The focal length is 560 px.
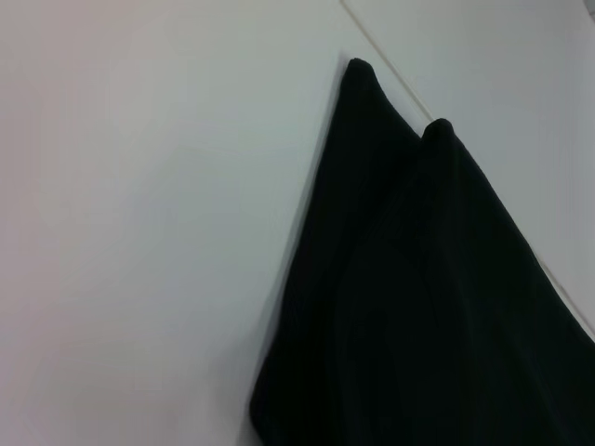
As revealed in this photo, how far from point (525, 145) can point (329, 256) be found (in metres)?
0.29

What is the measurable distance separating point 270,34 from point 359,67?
54mm

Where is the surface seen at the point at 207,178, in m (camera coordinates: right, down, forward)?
(-0.028, -0.016, 0.193)

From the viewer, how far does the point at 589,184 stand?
0.57 meters

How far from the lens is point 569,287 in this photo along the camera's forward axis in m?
0.45

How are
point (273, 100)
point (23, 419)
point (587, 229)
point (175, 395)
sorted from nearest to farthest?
1. point (23, 419)
2. point (175, 395)
3. point (273, 100)
4. point (587, 229)

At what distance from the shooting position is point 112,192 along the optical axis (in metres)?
0.16

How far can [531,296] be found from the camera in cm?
37.4

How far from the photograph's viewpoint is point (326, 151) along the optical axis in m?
0.24

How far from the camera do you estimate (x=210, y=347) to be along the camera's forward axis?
176mm

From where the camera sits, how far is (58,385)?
13.9 centimetres

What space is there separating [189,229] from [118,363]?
4.8 cm

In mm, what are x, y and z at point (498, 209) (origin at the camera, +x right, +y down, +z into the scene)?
(125, -10, 343)

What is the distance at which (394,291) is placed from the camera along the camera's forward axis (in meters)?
0.24

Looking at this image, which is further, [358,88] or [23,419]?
[358,88]

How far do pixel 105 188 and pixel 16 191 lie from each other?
25mm

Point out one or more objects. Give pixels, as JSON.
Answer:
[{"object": "shirt", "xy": [428, 308]}]

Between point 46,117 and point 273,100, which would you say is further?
point 273,100
